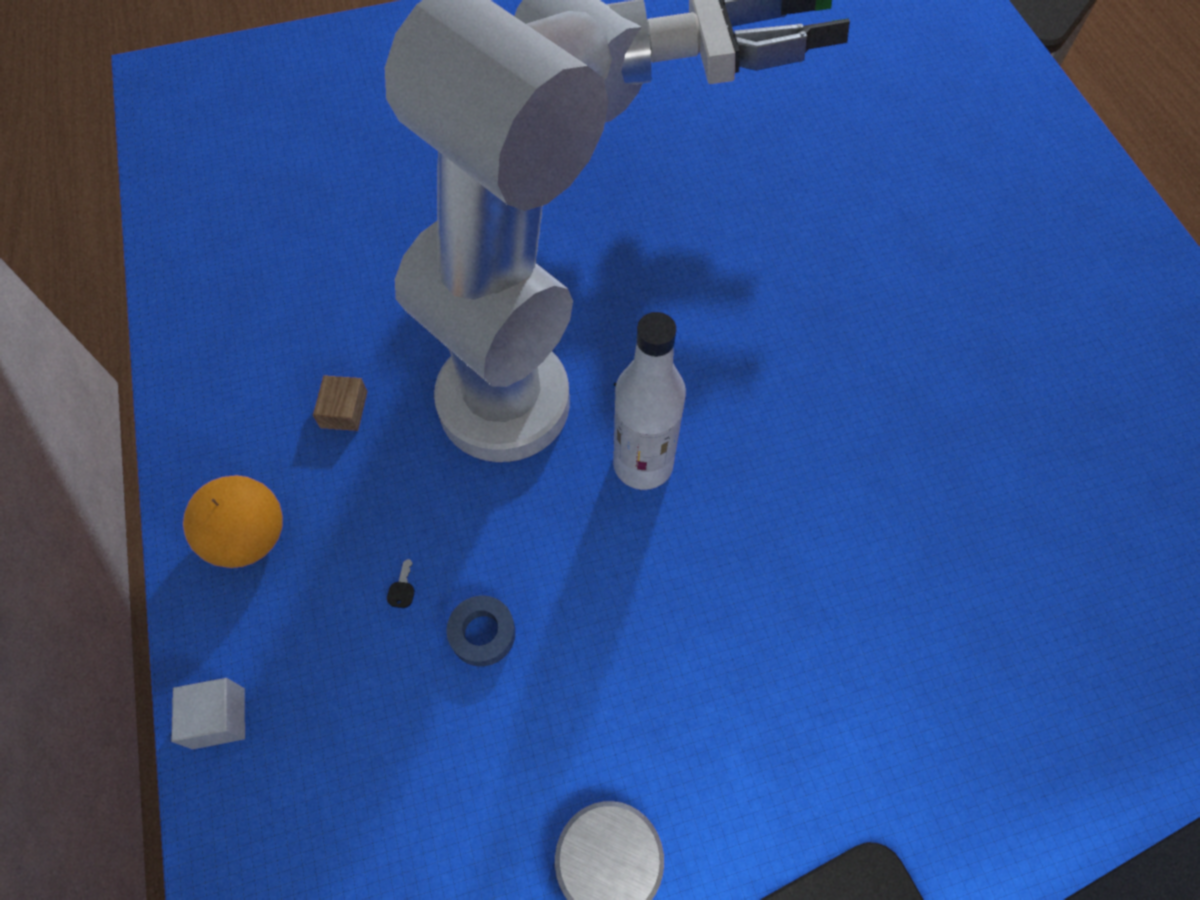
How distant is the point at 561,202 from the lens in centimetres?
102.6

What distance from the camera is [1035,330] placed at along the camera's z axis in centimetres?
94.4

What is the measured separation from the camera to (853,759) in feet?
2.44

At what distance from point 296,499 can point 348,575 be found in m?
0.10

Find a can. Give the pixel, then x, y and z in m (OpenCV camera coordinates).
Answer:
(609, 854), at (0.007, 0.314, 0.679)

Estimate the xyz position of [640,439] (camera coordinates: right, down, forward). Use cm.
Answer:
(3.5, -0.9, 76.7)

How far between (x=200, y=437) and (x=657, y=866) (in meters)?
0.60

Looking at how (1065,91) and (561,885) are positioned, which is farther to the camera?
(1065,91)

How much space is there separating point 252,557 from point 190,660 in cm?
10.6

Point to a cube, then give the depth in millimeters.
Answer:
(208,713), 719 millimeters

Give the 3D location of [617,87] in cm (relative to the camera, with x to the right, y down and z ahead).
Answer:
(1.8, -37.4, 90.3)

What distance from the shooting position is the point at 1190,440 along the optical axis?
0.88 metres

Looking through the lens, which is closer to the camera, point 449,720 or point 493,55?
point 493,55

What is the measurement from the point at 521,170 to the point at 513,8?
0.74m

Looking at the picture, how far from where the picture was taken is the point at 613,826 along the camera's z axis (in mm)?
688

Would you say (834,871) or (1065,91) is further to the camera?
(1065,91)

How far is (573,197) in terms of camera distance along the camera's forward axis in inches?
40.52

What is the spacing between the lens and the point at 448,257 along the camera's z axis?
671mm

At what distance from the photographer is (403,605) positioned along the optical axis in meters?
0.80
